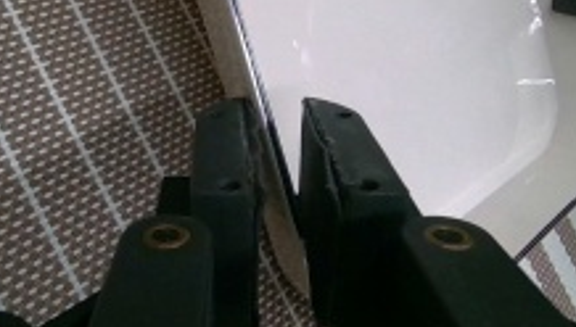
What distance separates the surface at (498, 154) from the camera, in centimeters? 18.7
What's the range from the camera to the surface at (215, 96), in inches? 4.9
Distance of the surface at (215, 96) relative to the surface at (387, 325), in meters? 0.064
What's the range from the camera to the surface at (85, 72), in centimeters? 11.1
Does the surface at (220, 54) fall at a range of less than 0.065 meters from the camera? No.
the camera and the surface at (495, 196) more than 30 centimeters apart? No.
